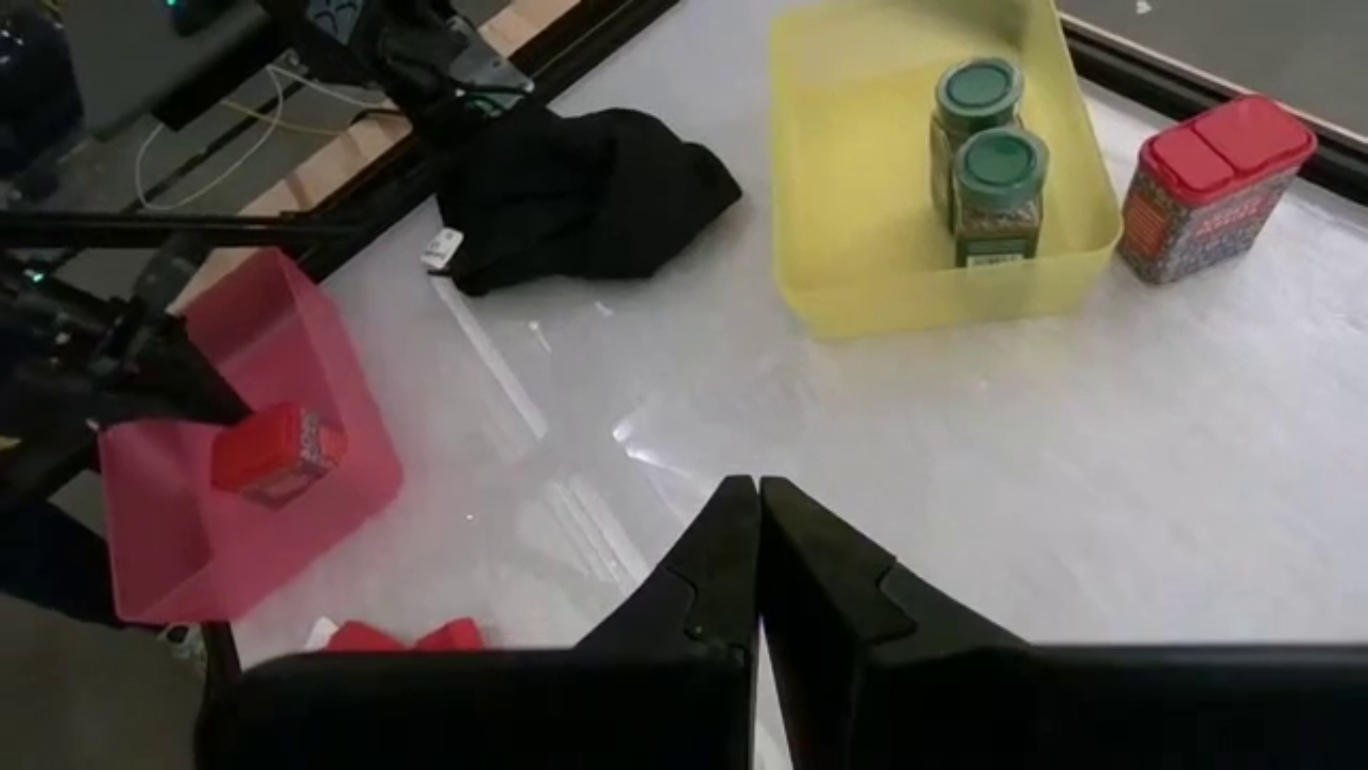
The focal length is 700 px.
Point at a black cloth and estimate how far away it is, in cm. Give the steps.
Location: (578, 195)
Endpoints: (580, 117), (596, 277)
Size in the image = √((596 − 580)² + (277 − 117)²) = 161 px
Real size ≈ 11.9 cm
Distance = focal length × real size ÷ size in the image = 700 × 11.9 ÷ 161 = 51.7 cm
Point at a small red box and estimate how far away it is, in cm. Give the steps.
Location: (283, 448)
Endpoints: (255, 413), (296, 495)
Size in the image = √((296 − 255)² + (495 − 413)²) = 92 px
Real size ≈ 6.2 cm
Distance = focal length × real size ÷ size in the image = 700 × 6.2 ÷ 92 = 47.2 cm
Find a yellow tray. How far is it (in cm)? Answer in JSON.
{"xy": [862, 52], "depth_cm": 52.9}
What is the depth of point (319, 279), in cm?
63.8
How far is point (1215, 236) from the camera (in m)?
0.370
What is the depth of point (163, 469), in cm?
55.5
